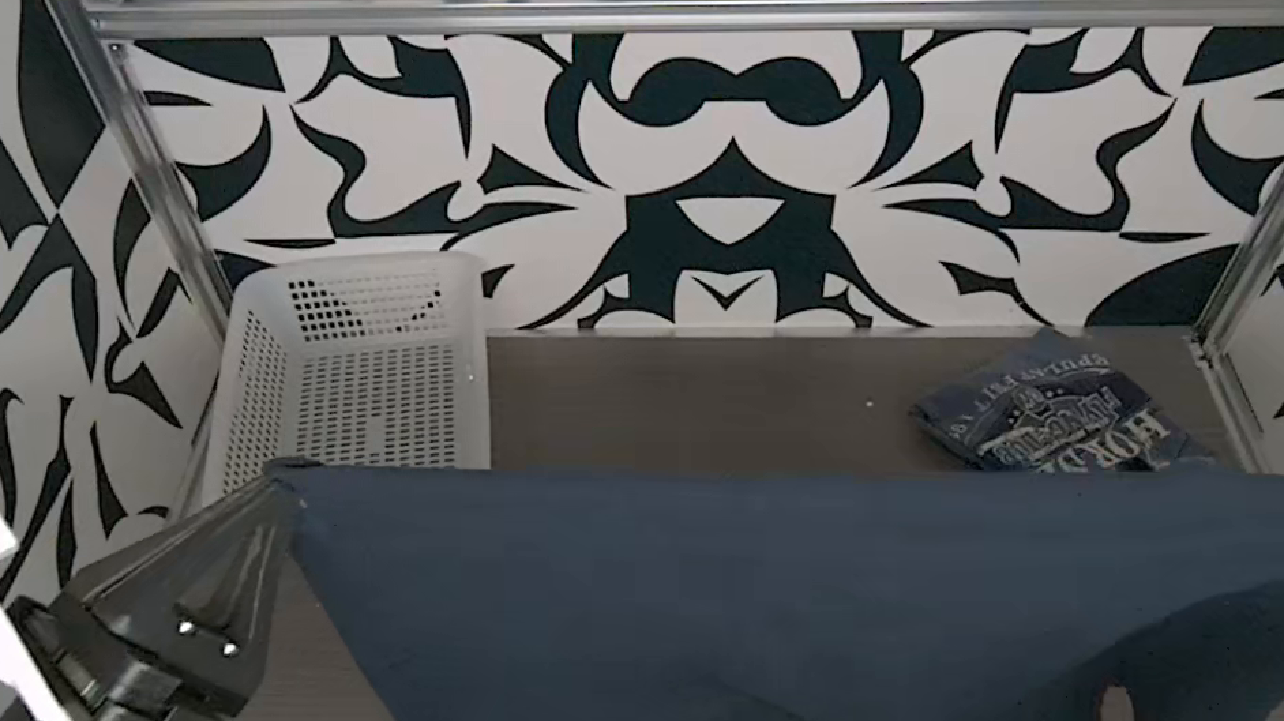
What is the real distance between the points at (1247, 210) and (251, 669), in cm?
115.2
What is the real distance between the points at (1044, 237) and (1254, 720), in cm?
68.3
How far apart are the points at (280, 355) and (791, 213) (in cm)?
60.0
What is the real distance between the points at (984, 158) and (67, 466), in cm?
96.9
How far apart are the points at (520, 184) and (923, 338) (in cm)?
51.3
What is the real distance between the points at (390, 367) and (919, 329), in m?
0.640
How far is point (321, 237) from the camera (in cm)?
116.8
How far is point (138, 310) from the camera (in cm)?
107.3
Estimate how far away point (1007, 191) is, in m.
1.149
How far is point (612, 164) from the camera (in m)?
1.112
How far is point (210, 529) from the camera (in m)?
0.388
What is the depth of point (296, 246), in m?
1.184
